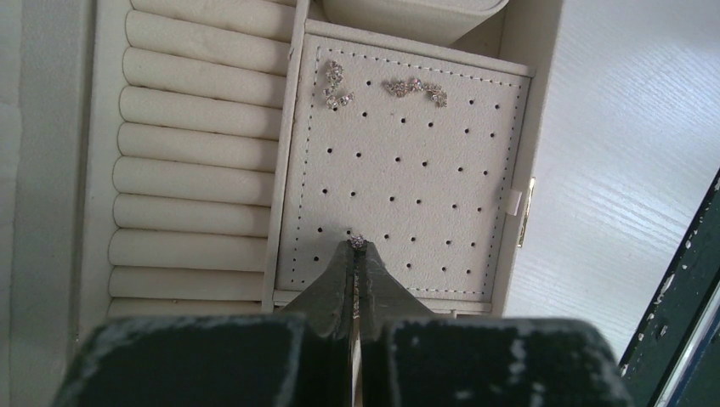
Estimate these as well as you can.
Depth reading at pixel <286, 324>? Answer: Pixel <286, 324> sits 1.3 inches from the camera.
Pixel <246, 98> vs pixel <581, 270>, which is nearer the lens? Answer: Of pixel <246, 98> and pixel <581, 270>, the one in front from the camera's view is pixel <246, 98>.
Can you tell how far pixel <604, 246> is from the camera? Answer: The depth at pixel <604, 246> is 10.5 inches.
